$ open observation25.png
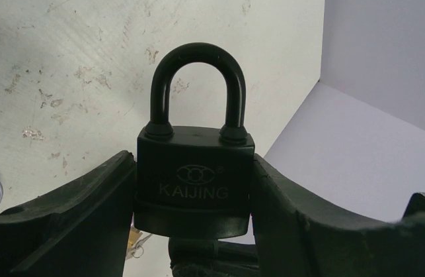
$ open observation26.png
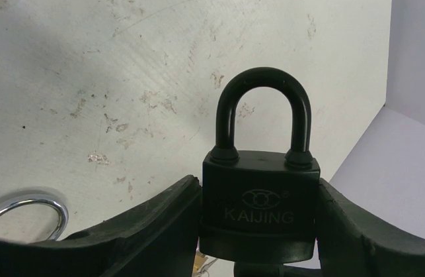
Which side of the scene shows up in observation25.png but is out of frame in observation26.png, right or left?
right
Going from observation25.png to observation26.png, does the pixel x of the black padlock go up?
yes
